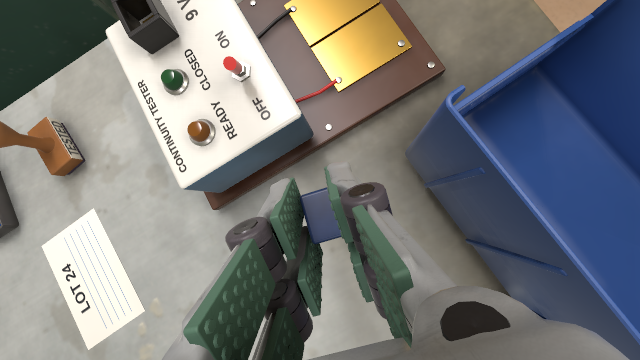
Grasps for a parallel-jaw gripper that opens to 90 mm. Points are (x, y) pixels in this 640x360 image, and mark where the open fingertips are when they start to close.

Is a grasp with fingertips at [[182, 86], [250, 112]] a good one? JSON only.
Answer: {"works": false, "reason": "misses"}

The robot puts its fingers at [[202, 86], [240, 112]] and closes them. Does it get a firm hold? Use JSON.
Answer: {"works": false, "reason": "misses"}

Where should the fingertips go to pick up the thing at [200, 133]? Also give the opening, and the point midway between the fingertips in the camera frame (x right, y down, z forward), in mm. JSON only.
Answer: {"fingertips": [[183, 122], [223, 143]], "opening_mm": 37, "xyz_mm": [-88, -35, 192]}

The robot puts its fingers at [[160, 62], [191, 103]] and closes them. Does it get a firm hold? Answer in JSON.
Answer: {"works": true}

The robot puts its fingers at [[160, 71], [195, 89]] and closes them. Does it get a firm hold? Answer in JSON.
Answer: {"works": true}

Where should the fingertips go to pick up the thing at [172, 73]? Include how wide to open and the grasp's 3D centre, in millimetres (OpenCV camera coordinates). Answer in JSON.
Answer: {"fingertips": [[158, 73], [195, 91]], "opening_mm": 37, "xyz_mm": [-112, -76, 199]}

